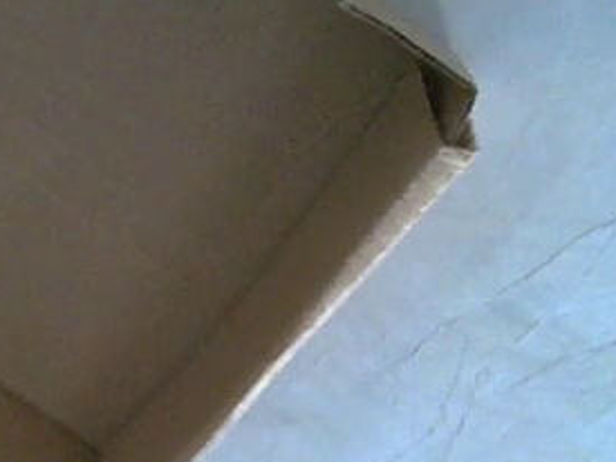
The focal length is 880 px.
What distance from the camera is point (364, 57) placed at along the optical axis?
0.189 m

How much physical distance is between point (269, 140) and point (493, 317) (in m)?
0.068

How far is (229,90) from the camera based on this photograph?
20.0 cm

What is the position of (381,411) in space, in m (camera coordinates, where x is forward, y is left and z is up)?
(0.246, -0.020, -0.050)

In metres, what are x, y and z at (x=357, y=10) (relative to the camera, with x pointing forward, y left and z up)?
(0.180, -0.009, 0.042)

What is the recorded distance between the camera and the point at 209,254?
22.1 centimetres

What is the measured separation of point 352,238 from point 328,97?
4.0cm

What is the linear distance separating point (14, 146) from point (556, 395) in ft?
0.481

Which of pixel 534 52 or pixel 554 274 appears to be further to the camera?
pixel 554 274

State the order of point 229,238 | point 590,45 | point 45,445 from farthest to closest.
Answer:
point 45,445
point 229,238
point 590,45

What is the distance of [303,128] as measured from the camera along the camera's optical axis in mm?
201

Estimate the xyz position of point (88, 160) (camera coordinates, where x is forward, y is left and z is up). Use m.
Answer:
(0.213, 0.054, 0.017)

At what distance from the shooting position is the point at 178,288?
22.7 centimetres

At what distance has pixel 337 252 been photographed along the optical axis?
17.4 cm

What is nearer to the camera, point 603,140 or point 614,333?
point 603,140

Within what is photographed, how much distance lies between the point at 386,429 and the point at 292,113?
0.324 feet

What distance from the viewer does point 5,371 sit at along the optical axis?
9.75 inches

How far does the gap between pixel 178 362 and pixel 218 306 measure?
0.023 meters

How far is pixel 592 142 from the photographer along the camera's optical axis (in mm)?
187

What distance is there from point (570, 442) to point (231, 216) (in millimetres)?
103

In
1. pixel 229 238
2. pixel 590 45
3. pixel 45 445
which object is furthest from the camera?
pixel 45 445

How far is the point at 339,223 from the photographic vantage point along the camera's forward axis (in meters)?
0.182

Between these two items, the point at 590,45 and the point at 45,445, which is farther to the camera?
the point at 45,445
